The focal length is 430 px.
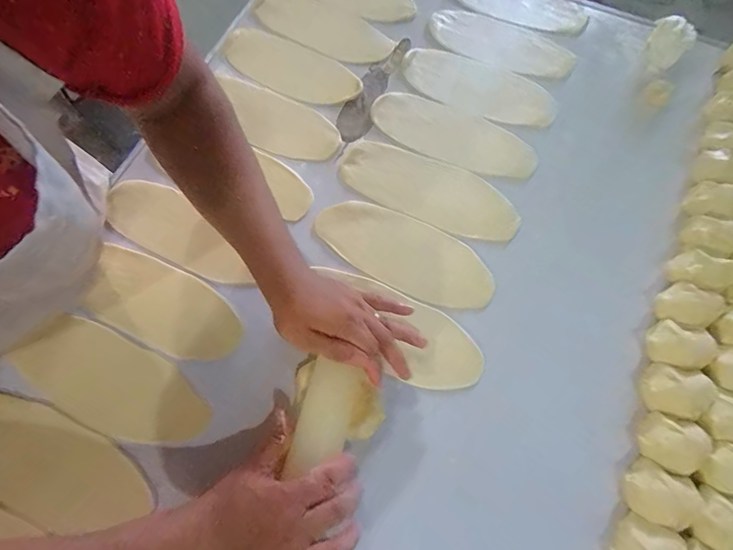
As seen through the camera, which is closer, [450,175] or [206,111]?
[206,111]

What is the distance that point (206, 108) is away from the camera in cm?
39.4

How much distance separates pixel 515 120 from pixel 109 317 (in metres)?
0.569

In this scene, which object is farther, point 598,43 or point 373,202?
point 598,43

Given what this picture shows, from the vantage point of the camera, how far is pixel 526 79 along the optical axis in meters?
0.611

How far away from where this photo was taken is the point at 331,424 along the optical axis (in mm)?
427

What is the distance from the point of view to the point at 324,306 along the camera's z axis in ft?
1.320

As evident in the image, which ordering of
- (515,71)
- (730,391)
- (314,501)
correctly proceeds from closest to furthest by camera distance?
(314,501) < (730,391) < (515,71)

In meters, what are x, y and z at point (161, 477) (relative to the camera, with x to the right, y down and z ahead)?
(-0.205, 0.202, 0.424)

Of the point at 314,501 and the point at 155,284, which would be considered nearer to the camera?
the point at 314,501

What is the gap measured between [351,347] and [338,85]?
0.390 m

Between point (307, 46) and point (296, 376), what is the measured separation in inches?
19.11

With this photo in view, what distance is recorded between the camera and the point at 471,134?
0.579m

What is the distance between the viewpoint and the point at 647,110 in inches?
22.98

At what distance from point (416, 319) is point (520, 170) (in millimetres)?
251

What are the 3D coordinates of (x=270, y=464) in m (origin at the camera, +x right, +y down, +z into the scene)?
(-0.087, 0.172, 0.388)

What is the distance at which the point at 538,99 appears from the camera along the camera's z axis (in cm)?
59.4

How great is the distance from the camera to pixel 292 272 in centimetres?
40.9

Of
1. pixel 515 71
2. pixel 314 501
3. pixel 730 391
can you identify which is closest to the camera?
pixel 314 501

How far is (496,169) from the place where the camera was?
0.562 m

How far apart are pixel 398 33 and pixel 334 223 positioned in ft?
1.087

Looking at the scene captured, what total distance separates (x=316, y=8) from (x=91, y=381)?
60.7cm

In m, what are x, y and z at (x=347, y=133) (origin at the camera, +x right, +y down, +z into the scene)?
(-0.025, -0.192, 0.577)
